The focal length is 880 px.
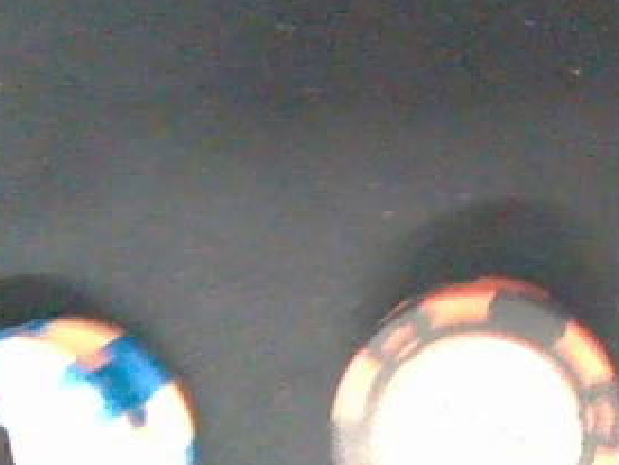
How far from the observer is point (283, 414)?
0.141m

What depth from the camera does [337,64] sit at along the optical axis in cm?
12.7

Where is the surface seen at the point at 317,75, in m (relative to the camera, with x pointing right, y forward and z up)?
(0.001, 0.128, 0.023)

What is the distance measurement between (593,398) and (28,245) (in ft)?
0.285

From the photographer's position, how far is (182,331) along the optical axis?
5.50 inches

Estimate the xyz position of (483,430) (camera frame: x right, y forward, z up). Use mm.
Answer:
(24, 121, -27)

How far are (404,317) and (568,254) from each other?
28 millimetres

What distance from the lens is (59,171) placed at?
137 mm

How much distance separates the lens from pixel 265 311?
0.137m

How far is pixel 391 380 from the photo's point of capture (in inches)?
4.83

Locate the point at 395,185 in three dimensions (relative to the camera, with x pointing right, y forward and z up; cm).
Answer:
(1.3, 13.0, 0.7)

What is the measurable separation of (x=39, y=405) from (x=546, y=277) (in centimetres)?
7.6

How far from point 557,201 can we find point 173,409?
0.066m

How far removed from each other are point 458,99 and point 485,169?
0.036 feet

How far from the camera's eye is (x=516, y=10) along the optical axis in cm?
12.2

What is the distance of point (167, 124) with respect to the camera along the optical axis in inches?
5.22

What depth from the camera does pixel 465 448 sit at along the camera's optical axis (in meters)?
0.122
